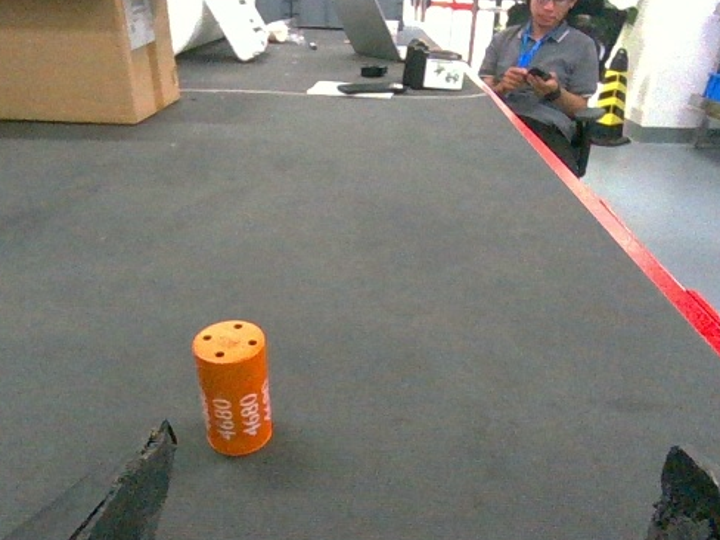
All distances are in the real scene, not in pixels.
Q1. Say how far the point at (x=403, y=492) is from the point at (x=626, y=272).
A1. 0.427 m

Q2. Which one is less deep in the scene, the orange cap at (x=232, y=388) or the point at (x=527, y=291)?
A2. the orange cap at (x=232, y=388)

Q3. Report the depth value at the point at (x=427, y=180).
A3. 0.937 m

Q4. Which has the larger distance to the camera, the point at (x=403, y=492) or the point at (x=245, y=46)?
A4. the point at (x=245, y=46)

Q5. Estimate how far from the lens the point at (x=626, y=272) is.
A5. 0.670 m

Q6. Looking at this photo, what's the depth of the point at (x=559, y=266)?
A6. 0.681 m

